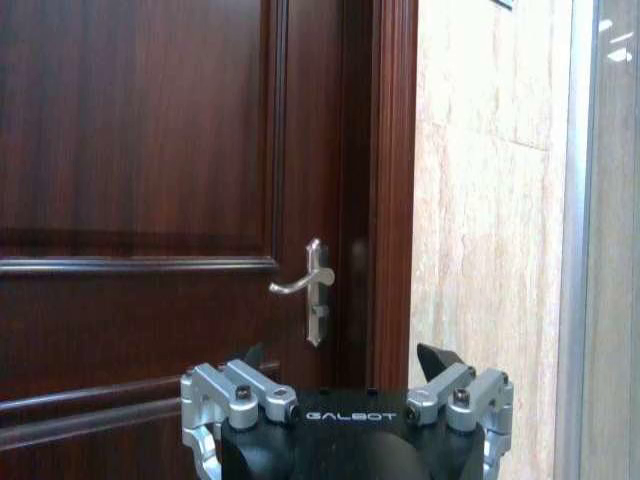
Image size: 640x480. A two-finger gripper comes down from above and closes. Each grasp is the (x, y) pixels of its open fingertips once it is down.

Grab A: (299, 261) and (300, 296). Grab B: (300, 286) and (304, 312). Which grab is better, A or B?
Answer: A

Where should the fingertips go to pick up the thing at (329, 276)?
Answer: [[297, 256], [299, 302]]

